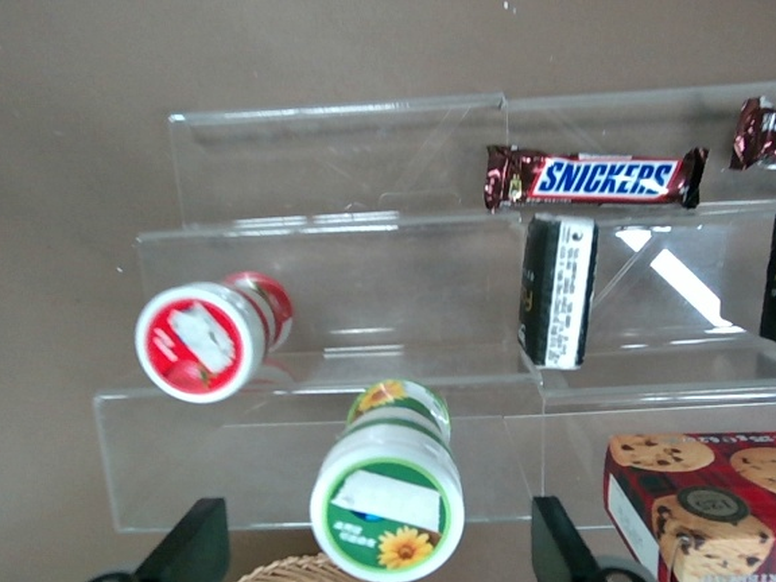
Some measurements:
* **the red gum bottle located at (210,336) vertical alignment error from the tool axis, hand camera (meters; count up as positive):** 0.037
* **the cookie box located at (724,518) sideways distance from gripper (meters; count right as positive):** 0.124
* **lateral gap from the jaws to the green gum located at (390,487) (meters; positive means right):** 0.001
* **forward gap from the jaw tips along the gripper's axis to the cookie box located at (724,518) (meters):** 0.033
